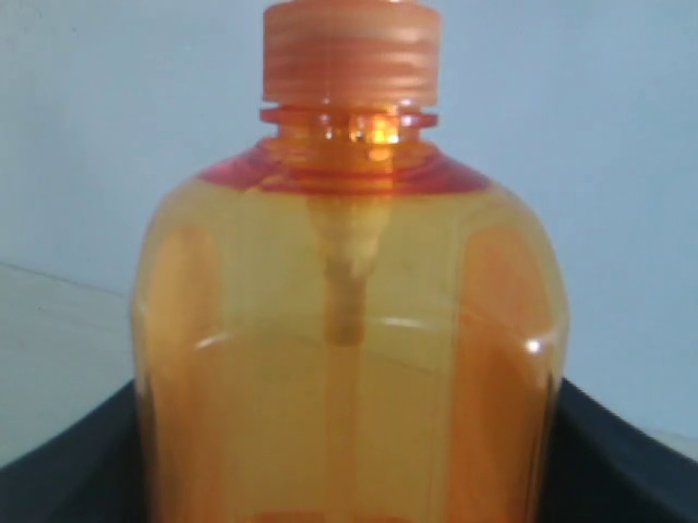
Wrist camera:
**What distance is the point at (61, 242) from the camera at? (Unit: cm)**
About 56.5cm

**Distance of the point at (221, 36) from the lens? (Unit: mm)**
About 436mm

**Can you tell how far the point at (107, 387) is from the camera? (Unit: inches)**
About 18.1in

